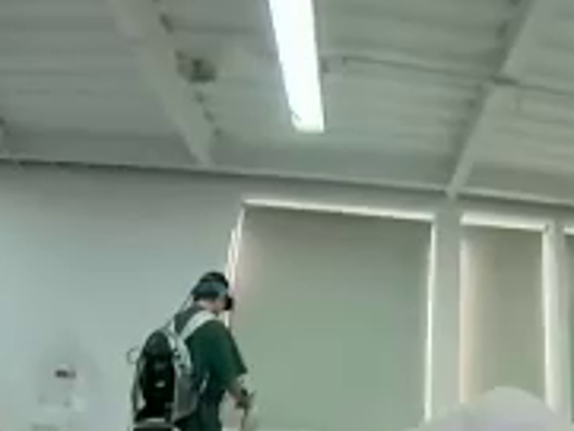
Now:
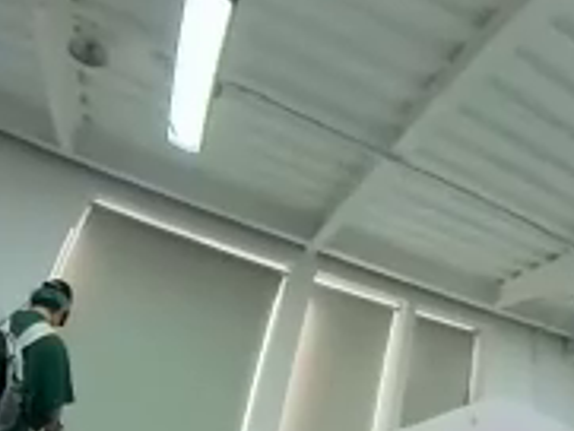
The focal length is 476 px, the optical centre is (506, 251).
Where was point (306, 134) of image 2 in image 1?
[416, 84]
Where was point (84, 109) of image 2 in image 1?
[211, 124]
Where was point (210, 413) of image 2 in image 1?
[394, 361]
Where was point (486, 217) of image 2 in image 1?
out of view
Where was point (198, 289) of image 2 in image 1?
[357, 254]
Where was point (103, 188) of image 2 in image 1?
[250, 188]
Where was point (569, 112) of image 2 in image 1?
out of view
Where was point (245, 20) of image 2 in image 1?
out of view
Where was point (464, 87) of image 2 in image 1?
out of view
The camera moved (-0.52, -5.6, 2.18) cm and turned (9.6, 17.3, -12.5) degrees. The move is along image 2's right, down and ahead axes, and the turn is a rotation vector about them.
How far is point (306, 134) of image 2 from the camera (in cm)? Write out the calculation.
Match in image 1: (416, 84)
Lens distortion: too large to triangulate
Depth by eye: about 273.0 cm
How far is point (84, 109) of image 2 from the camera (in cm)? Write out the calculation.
Match in image 1: (211, 124)
Lens distortion: too large to triangulate
Depth by eye: about 250.2 cm
